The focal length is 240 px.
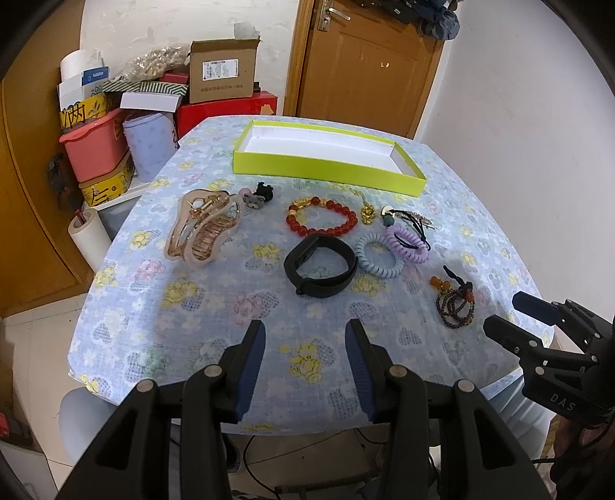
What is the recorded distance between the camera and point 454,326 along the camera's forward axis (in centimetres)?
18.2

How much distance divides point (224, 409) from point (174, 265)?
160 mm

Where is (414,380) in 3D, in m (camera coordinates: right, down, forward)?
(0.038, 0.040, 0.068)

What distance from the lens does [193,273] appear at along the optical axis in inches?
7.28

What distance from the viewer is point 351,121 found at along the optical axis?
109.2cm

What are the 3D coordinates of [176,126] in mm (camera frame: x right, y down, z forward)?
(-478, -516, 682)

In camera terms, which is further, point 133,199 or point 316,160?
point 133,199

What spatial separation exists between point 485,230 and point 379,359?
36.6cm

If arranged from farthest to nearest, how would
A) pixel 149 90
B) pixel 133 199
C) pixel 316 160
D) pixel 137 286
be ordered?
pixel 133 199
pixel 149 90
pixel 316 160
pixel 137 286

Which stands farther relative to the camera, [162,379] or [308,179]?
[308,179]

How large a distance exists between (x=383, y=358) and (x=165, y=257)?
0.578 feet

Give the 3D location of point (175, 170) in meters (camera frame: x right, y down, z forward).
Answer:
(-0.188, -0.137, 0.288)

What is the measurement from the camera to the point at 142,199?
0.238m

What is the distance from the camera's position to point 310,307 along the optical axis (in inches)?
7.14

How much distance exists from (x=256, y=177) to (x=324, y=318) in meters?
0.207

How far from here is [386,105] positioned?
106.2 centimetres

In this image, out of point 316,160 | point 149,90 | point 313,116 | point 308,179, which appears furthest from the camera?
point 313,116

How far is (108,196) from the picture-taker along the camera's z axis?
59.5cm

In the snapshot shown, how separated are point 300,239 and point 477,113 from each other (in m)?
1.445

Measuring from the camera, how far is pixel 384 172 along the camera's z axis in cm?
29.3

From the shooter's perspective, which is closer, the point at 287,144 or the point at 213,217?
the point at 213,217

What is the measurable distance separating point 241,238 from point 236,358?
15.3cm

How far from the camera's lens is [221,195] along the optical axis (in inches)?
7.81
